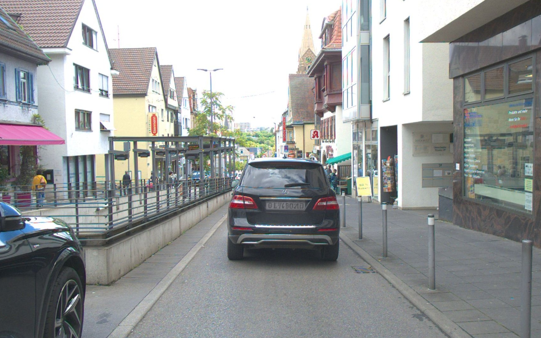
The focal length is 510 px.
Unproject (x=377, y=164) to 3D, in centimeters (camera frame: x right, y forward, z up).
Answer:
(468, 2233, 19)

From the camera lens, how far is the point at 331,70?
34120mm

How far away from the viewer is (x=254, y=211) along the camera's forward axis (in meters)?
7.99

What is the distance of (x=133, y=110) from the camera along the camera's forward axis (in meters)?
50.3

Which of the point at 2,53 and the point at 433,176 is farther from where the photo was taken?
the point at 2,53

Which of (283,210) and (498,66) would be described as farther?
(498,66)

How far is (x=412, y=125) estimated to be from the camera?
59.0 ft

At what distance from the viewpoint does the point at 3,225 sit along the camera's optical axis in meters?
2.76

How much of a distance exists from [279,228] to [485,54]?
6.21 metres

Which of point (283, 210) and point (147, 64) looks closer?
point (283, 210)

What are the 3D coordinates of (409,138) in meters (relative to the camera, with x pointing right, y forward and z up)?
(4.90, 18.00, 1.04)

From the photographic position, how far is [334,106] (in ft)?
113

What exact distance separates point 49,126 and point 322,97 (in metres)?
20.4

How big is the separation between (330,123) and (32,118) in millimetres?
20292

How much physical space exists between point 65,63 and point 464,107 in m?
25.0

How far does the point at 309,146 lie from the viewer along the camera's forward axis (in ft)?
229

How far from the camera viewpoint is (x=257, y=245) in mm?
8230

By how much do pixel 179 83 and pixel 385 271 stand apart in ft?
234

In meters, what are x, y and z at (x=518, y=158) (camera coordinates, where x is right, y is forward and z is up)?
(5.88, 12.01, 0.25)

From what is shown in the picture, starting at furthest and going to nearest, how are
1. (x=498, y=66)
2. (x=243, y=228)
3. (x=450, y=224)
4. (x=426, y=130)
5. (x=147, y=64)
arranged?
(x=147, y=64), (x=426, y=130), (x=450, y=224), (x=498, y=66), (x=243, y=228)

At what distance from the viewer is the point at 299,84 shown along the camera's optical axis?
7287cm

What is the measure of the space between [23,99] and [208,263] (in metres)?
21.2

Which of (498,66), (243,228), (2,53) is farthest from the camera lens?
(2,53)
